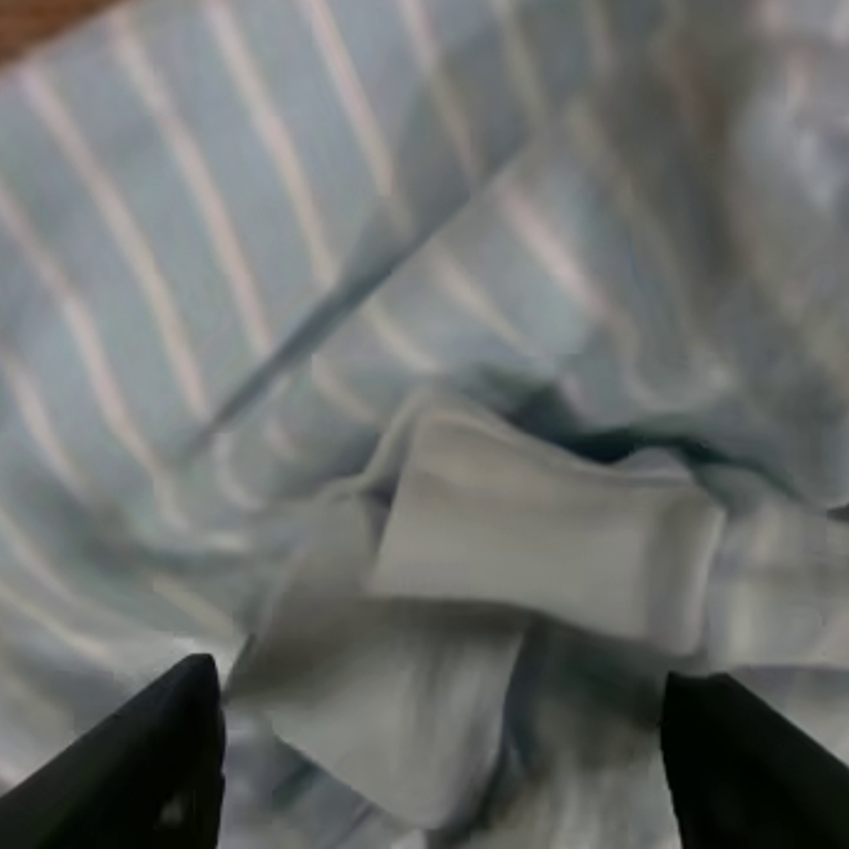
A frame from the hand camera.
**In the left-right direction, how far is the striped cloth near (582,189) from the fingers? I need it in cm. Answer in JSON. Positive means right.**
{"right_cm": 1.3}

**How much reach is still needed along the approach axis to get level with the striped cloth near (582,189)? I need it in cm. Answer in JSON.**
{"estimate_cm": 1.5}

